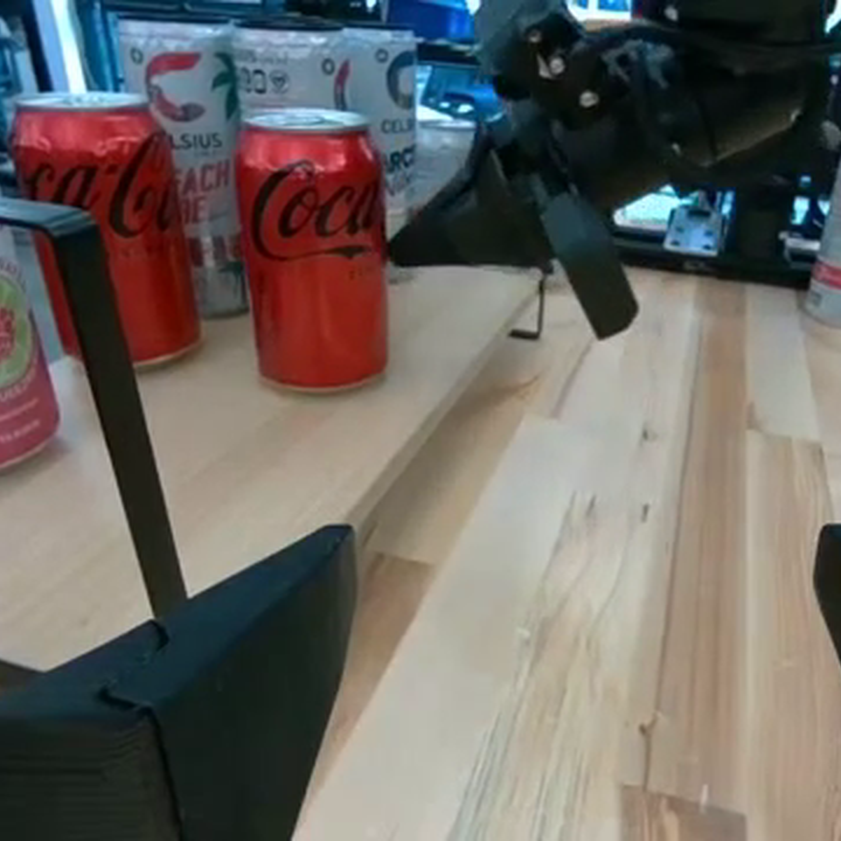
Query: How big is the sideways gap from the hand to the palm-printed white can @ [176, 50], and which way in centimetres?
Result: left 17.9
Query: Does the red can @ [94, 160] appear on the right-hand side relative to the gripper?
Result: No
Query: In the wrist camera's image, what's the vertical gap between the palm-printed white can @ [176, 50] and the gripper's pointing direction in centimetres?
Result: up 10.4
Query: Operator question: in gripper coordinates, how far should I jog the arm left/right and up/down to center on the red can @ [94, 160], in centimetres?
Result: left 19.6, then up 5.4
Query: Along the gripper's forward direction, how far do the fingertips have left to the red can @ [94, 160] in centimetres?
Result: 25.1
